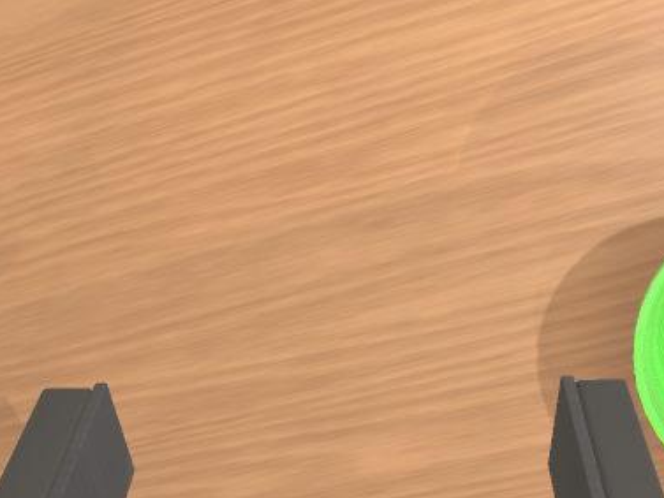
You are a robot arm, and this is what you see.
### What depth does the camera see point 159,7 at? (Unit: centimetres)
Relative to the camera, point 159,7 sits at a depth of 41.2 cm.

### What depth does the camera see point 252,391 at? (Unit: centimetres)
Relative to the camera, point 252,391 sits at a depth of 42.6 cm.

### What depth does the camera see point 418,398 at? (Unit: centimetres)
Relative to the camera, point 418,398 sits at a depth of 40.4 cm.

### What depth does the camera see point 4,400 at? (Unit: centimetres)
Relative to the camera, point 4,400 sits at a depth of 46.5 cm.

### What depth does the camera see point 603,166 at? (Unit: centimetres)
Relative to the camera, point 603,166 sits at a depth of 36.7 cm.

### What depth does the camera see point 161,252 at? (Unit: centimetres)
Relative to the camera, point 161,252 sits at a depth of 42.9 cm.

